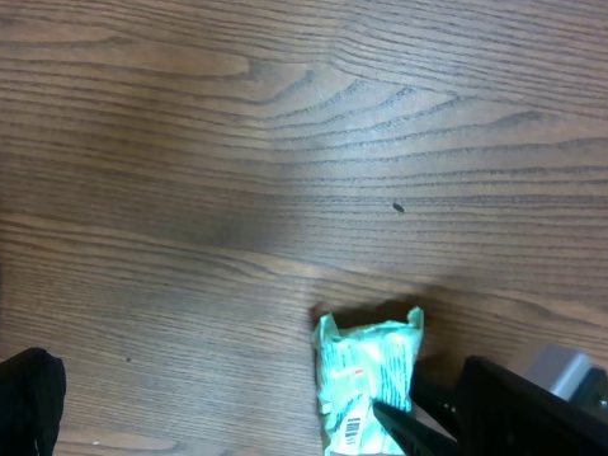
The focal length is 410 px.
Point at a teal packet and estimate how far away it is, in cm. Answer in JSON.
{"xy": [368, 353], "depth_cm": 26.7}
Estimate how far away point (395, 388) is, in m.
0.28
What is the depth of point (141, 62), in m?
0.25
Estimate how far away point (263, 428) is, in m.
0.32
